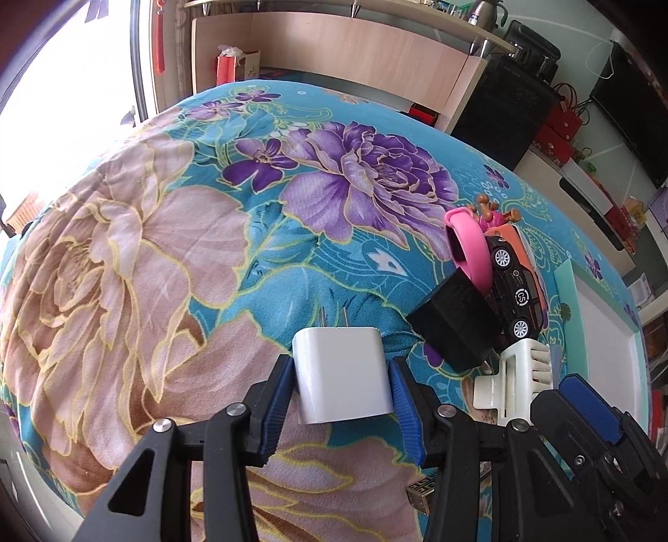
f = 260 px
**Question:** In image pixel coordinates, with x growing rightward, does the black toy car have a larger x value than the white charger block near (x=339, y=364)?
A: yes
B: no
**Answer:** A: yes

**Question:** To tow the black toy car farther from the white charger block near (x=339, y=364), which way should the robot drag it, right or left?
A: left
B: right
**Answer:** B: right

